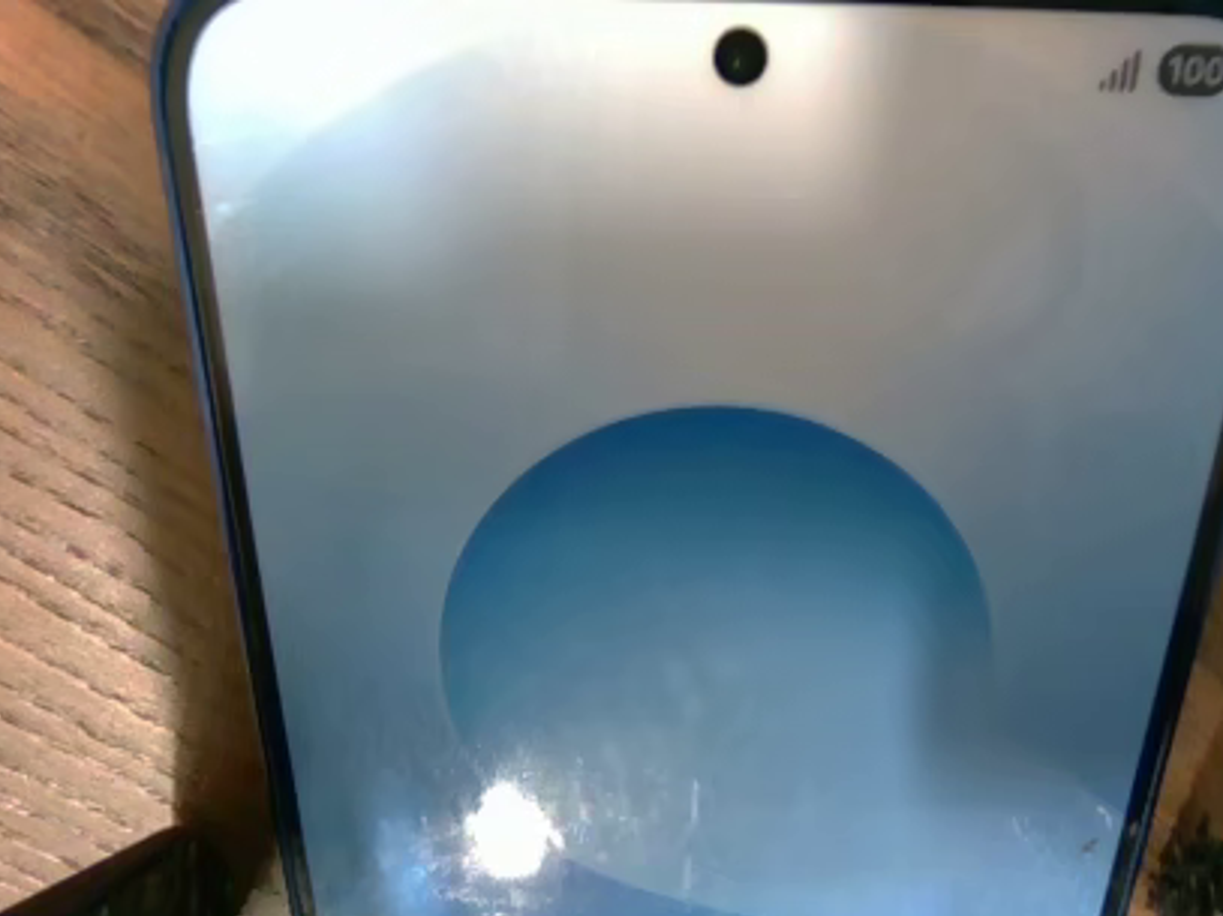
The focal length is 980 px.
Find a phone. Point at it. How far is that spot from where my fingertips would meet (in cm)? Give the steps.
Where the fingertips would meet: at (689, 887), depth ≈ 9.5 cm
Phone: at (734, 310), depth ≈ 6.7 cm
Ahead = object depth - fingertip depth = 6.7 - 9.5 = -2.8 cm
Right of the fingertips ≈ 0.3 cm
Down from the fingertips ≈ -4.9 cm
Distance = sqrt(ahead^2 + right^2 + down^2) = sqrt((-2.8)^2 + 0.3^2 + (-4.9)^2) = 5.7 cm
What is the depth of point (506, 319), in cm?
6.7
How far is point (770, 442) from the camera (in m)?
0.070
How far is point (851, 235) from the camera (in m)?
0.065
